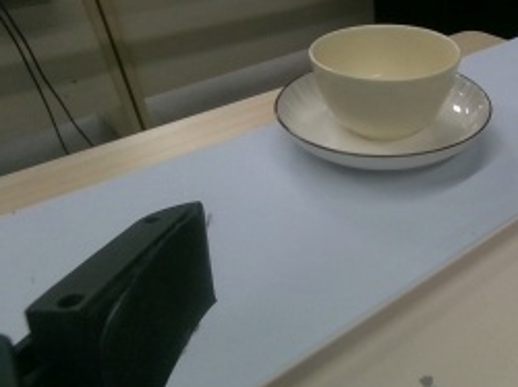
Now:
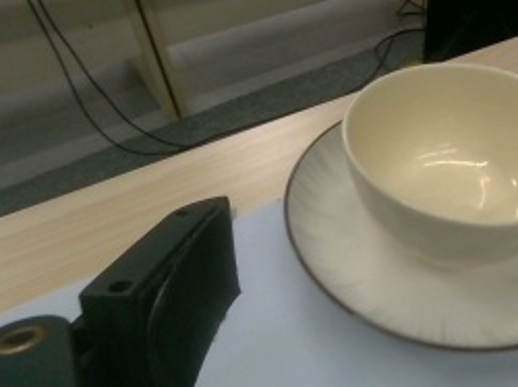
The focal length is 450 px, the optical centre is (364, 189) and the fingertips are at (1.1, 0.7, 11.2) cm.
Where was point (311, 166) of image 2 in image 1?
[290, 96]
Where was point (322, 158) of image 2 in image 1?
[297, 93]
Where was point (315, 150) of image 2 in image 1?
[292, 87]
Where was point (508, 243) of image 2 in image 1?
[424, 102]
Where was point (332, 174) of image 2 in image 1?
[304, 104]
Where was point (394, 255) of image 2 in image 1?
[351, 140]
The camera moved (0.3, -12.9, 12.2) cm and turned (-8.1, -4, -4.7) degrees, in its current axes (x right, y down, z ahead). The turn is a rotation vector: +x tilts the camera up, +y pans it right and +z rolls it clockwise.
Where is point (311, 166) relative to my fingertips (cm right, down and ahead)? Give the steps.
Match in image 1: (290, 96)
Lens distortion: small
Without the rotation = (290, 96) rotated by (8.1, 4, 4.7) degrees = (330, 24)
Shift in y = 24 - 166 = -142 px
Pixels from centre = 24 - 189 = -165 px
Depth = (focal length * move down - pixels from centre * move ahead) / shift = (450 * (-12.9) - (-165) * 12.2) / (-142) = (-5805 - (-2013)) / (-142) = -3792 / (-142) = 26.7 cm
Right of the camera = (x - centre x) * depth / focal length = (311 - 364) * 26.7 / 450 = -3.1 cm
Down from the camera = (y - centre y) * depth / focal length = (166 - 189) * 26.7 / 450 = -1.4 cm
From the fingertips = (right, down, depth) - fingertips = (-3.1, -1.4, 26.7) - (1.1, 0.7, 11.2) = (-4.2, -2.1, 15.5) cm
If I closed now, would that point be between the fingertips? no
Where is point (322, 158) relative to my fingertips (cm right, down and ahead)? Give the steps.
Match in image 1: (297, 93)
Lens distortion: small
Without the rotation = (297, 93) rotated by (8.1, 4, 4.7) degrees = (338, 21)
Shift in y = 21 - 158 = -137 px
Pixels from centre = 21 - 189 = -168 px
Depth = (focal length * move down - pixels from centre * move ahead) / shift = (450 * (-12.9) - (-168) * 12.2) / (-137) = (-5805 - (-2049.6)) / (-137) = -3755.4 / (-137) = 27.4 cm
Right of the camera = (x - centre x) * depth / focal length = (322 - 364) * 27.4 / 450 = -2.6 cm
Down from the camera = (y - centre y) * depth / focal length = (158 - 189) * 27.4 / 450 = -1.9 cm
From the fingertips = (right, down, depth) - fingertips = (-2.6, -1.9, 27.4) - (1.1, 0.7, 11.2) = (-3.7, -2.6, 16.2) cm
If I closed now, would that point be between the fingertips? no
